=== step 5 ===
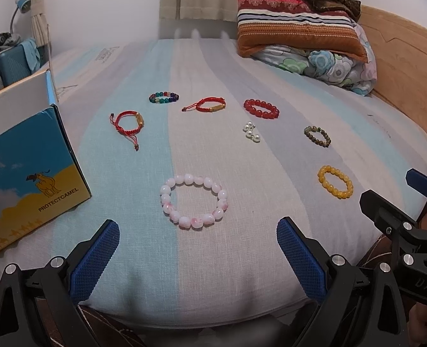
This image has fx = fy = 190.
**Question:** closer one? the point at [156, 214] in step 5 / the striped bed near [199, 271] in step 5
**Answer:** Going with the striped bed near [199, 271] in step 5.

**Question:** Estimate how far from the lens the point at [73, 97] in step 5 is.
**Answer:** Approximately 400 mm.

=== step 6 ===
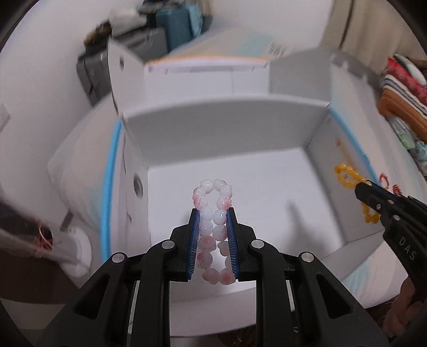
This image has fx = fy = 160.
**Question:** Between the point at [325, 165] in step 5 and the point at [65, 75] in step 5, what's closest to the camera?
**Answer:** The point at [325, 165] in step 5 is closer.

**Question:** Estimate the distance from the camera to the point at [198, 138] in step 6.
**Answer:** 242 mm, roughly.

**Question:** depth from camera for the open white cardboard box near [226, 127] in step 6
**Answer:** About 234 mm.

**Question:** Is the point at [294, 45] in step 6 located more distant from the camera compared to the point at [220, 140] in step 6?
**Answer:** Yes.

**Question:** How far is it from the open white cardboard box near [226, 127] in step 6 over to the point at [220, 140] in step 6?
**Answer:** About 26 mm.

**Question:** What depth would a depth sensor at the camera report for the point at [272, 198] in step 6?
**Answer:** About 257 mm.

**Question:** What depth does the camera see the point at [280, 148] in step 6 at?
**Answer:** Looks like 303 mm.

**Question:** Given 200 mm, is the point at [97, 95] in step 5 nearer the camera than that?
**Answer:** No.

